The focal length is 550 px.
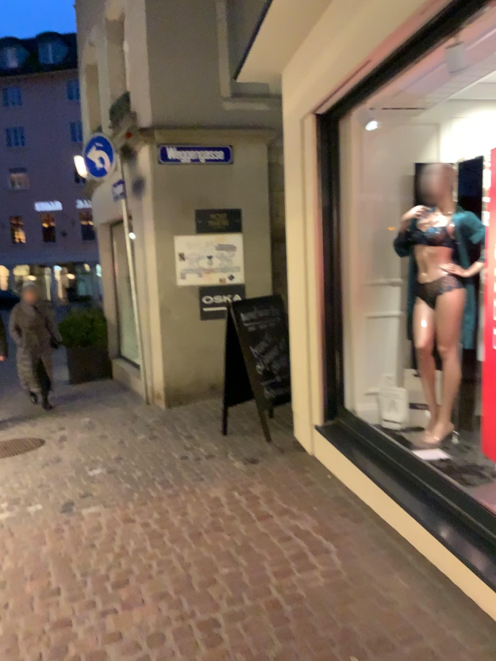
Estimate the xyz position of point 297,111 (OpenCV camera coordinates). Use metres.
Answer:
(0.37, -1.55, 4.02)

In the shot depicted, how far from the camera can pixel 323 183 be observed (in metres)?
3.97

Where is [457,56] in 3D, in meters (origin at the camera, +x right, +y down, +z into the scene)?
(1.07, -1.35, 2.80)

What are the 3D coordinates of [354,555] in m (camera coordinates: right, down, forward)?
(0.51, 1.11, 2.65)

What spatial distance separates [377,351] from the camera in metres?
4.02

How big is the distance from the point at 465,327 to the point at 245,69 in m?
2.53

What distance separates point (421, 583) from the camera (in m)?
2.36

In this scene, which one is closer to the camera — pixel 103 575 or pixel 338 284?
pixel 103 575

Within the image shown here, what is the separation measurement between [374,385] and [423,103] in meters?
1.97

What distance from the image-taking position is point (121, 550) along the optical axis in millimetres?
2955

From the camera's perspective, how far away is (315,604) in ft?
7.47

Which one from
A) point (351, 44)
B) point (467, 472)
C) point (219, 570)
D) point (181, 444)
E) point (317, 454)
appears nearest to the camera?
point (219, 570)

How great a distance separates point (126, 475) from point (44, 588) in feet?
5.09

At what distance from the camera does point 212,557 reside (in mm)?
2773

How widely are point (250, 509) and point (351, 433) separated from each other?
2.85ft

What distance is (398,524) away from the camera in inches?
113

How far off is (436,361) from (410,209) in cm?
100

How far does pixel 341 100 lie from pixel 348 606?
2804 mm

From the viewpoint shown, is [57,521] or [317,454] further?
[317,454]

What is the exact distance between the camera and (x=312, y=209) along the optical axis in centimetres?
401

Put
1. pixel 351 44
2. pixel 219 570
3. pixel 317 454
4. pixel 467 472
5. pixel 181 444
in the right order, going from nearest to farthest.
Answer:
pixel 219 570, pixel 351 44, pixel 467 472, pixel 317 454, pixel 181 444

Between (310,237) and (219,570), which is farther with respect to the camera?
(310,237)

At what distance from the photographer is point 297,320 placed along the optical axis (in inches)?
173
